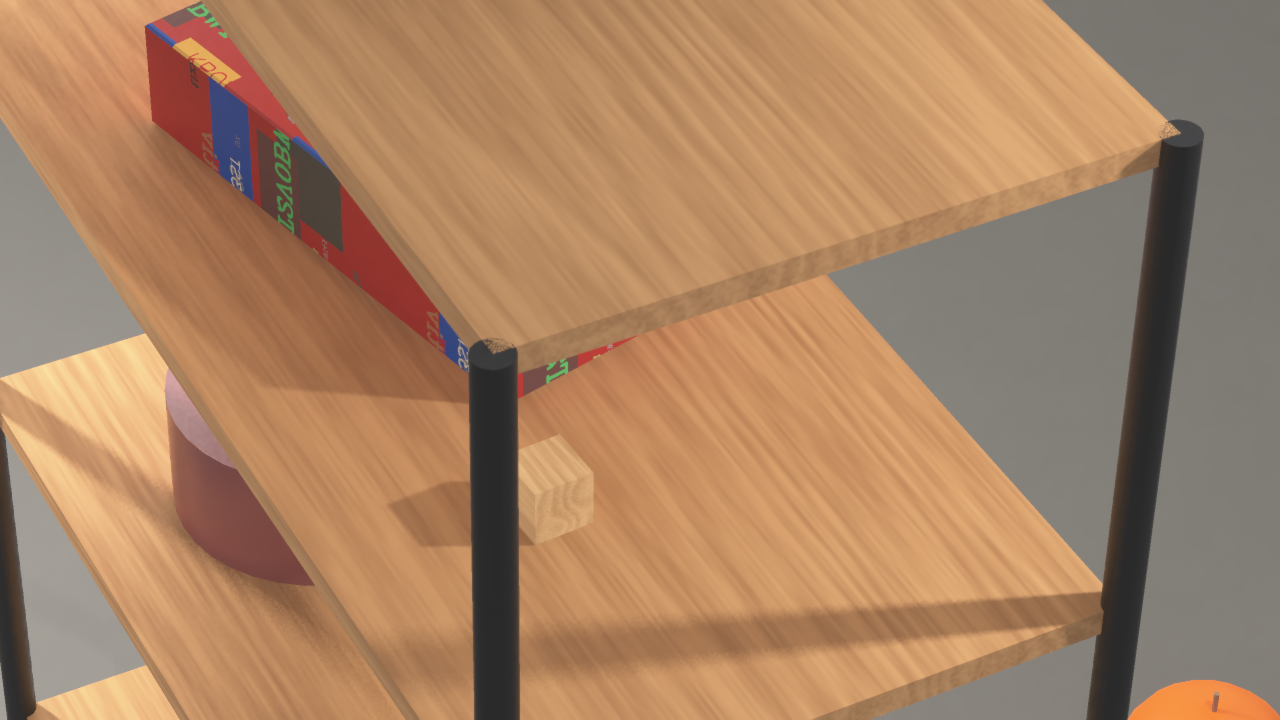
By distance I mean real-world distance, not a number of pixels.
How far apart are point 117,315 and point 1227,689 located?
627 millimetres

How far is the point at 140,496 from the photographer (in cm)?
141.8

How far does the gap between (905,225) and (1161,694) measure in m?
0.780

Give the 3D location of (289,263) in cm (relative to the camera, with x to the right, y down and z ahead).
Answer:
(-11.0, -3.0, 125.2)

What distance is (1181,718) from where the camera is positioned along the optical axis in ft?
5.652

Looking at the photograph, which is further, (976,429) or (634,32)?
(976,429)

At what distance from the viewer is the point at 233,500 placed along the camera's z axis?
53.84 inches

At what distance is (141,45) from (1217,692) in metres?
0.615

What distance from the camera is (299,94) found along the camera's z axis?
103.8cm

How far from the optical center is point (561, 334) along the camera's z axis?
0.965 m

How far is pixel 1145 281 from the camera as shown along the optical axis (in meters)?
1.058

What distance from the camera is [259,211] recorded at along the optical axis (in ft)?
4.175

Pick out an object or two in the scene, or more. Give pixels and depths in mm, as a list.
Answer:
- cube (553, 490): 1144 mm

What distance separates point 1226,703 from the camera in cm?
172.8

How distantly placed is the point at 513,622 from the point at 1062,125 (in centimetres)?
19.2

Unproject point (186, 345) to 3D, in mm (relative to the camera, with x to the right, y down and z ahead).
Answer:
(-139, -4, 1221)

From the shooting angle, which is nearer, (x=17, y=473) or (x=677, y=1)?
(x=677, y=1)
